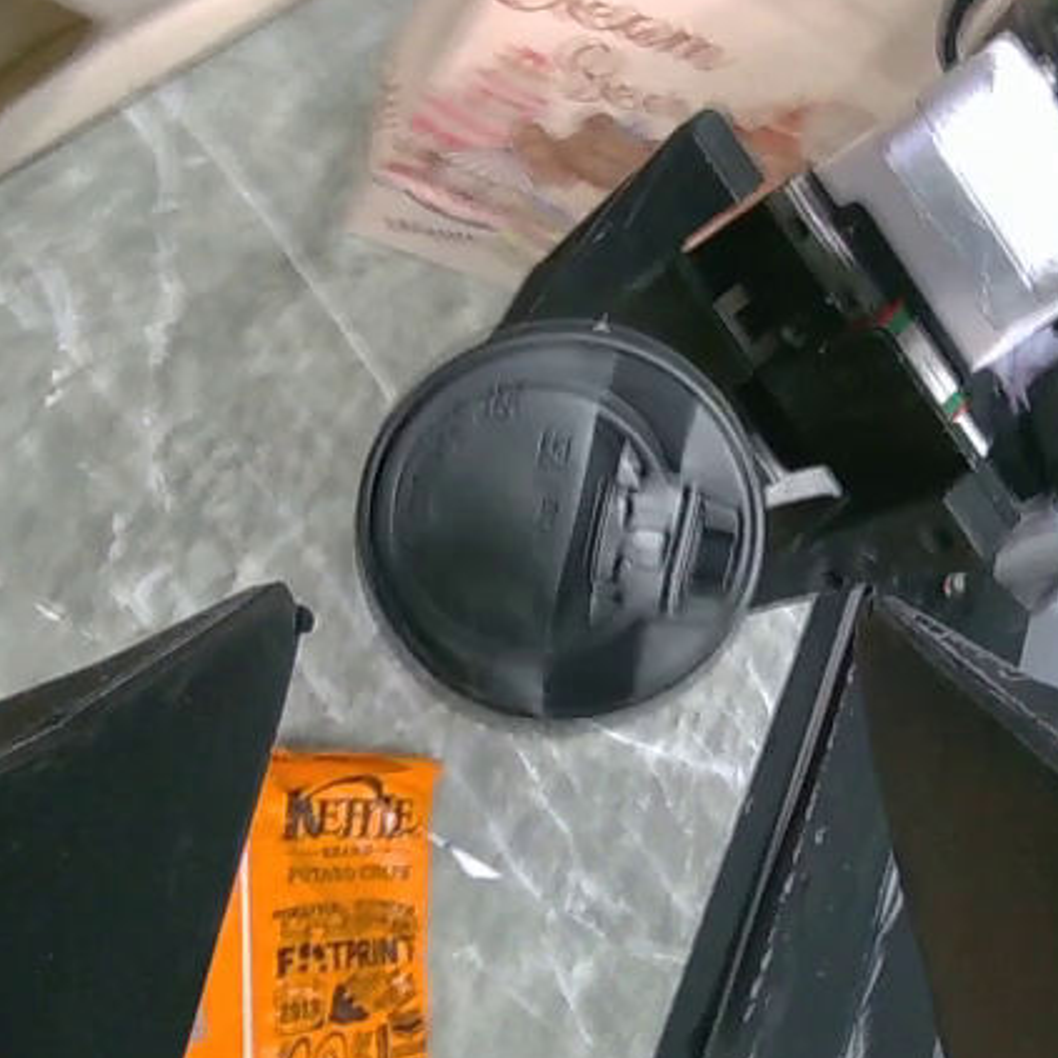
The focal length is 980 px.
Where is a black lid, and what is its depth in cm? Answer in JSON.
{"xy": [559, 503], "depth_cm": 20.5}
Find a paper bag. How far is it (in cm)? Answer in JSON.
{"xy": [581, 18], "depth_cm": 33.9}
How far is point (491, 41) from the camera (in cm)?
35.2
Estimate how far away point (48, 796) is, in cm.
8.6
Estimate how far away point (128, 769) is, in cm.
10.0
